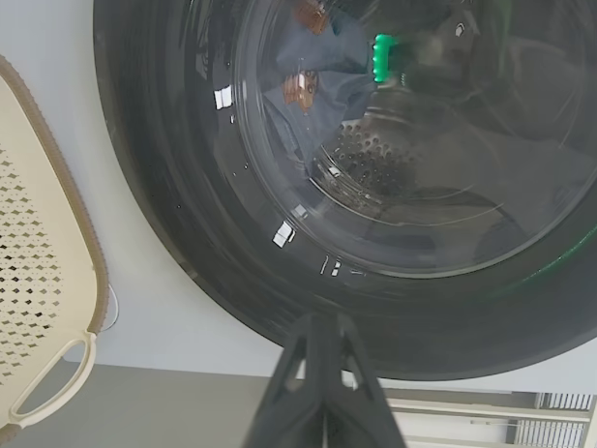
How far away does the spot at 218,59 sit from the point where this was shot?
37.1 cm

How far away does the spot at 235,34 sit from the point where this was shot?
37.3 cm

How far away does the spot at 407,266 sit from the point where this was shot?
40.5 cm

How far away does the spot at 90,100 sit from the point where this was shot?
42.6 cm

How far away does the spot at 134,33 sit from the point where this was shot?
35.2 cm

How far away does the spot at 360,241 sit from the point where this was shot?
43.3 cm

